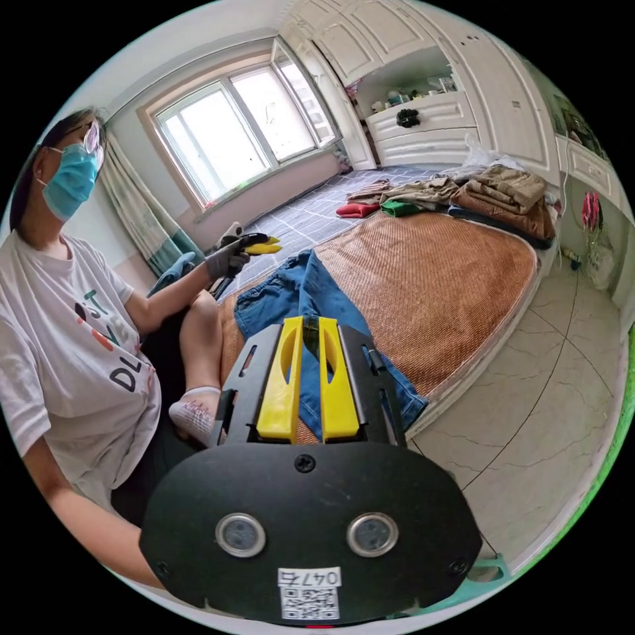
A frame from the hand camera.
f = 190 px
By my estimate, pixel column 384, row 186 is 0.764 metres from the camera.
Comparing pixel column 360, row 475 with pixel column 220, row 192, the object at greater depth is pixel column 220, row 192.
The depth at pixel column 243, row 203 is 1.776 metres.
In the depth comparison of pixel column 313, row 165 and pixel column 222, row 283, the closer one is pixel column 222, row 283.
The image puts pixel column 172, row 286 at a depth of 0.430 metres.
